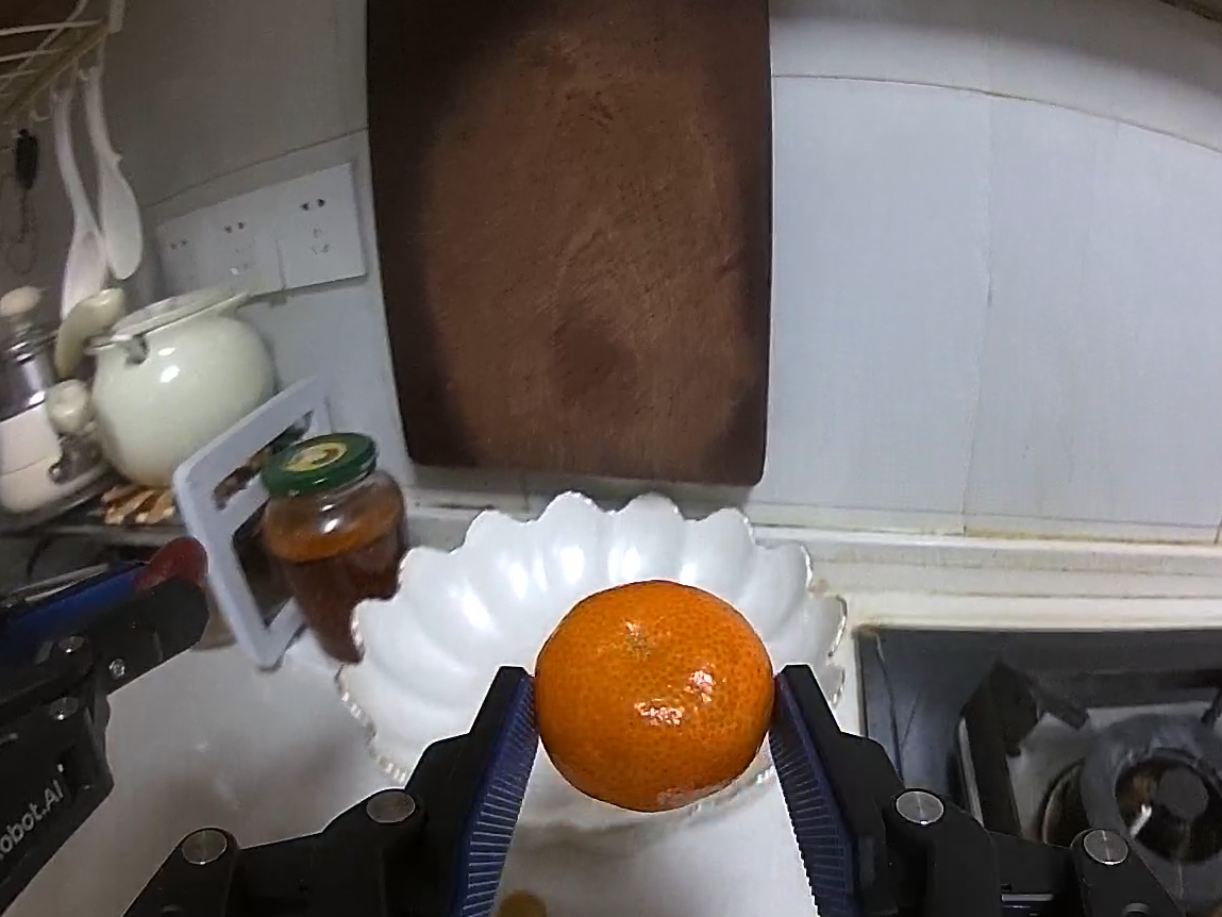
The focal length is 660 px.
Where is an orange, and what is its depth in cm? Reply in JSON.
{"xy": [652, 678], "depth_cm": 10.6}
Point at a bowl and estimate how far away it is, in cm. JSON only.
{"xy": [469, 611], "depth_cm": 43.4}
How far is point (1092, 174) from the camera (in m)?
0.313
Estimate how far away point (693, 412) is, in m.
0.417
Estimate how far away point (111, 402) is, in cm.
34.4
